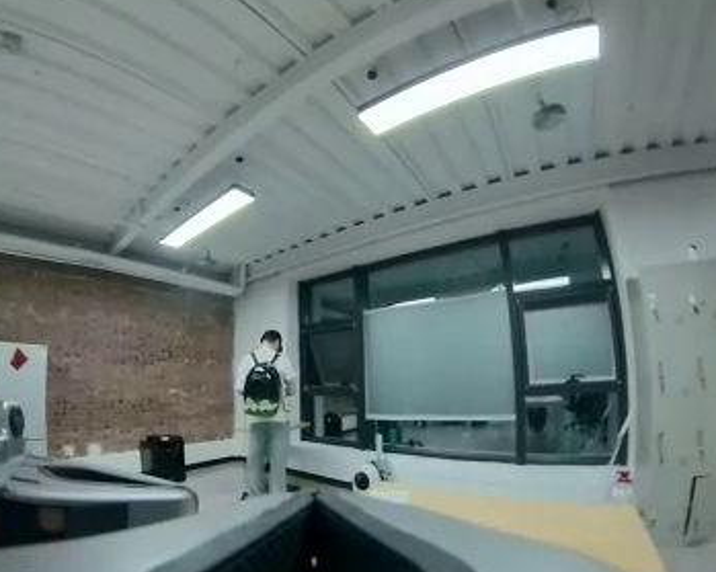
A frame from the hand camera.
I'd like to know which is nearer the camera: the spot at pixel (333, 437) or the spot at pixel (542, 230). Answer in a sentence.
The spot at pixel (542, 230) is closest.
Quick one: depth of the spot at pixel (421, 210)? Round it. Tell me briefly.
3.0 meters from the camera.
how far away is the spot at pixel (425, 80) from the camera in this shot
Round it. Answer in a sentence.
The depth is 1.3 meters.
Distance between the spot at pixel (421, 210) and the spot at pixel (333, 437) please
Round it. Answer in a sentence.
The distance is about 2.8 meters.
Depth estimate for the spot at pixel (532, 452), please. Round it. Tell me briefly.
Approximately 2.4 meters.
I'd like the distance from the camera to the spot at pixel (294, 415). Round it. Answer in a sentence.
Its depth is about 3.5 meters.
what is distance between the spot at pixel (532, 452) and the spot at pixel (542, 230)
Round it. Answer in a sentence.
I get 2.0 meters.
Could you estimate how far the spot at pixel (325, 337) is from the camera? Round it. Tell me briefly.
Roughly 3.8 meters.
